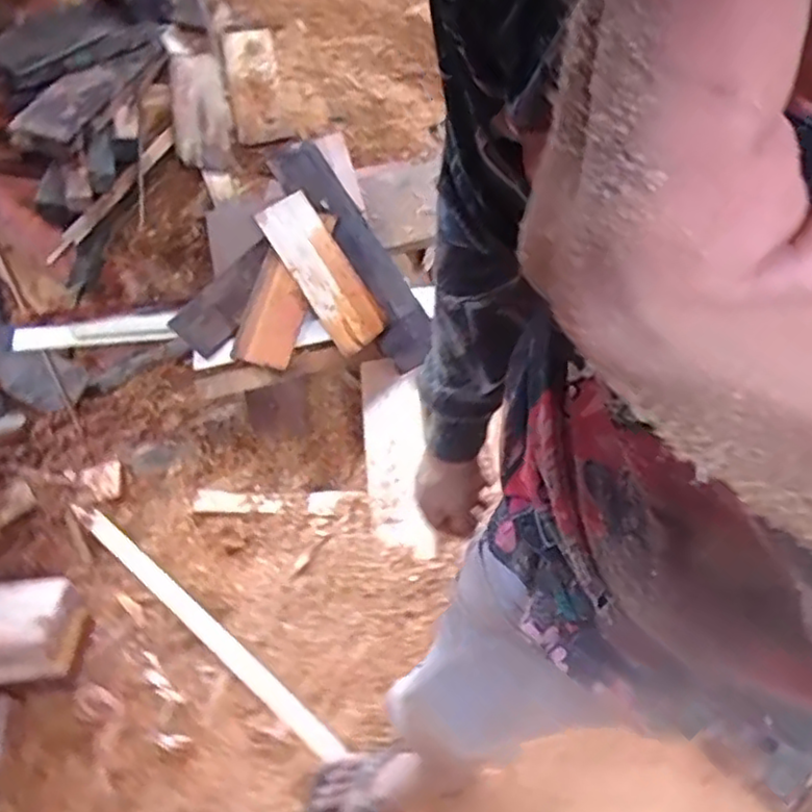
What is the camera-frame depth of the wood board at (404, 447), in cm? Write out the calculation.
Edges: (388, 360), (414, 556)
Physical span across the view ≈ 40.1 cm
Span in the image = √((414 - 388)² + (556 - 360)²) = 198 px
Focal length ≈ 710 px
Distance from the camera = focal length · physical span / span in the image = 710 · 40.1 / 198 = 143.8 cm
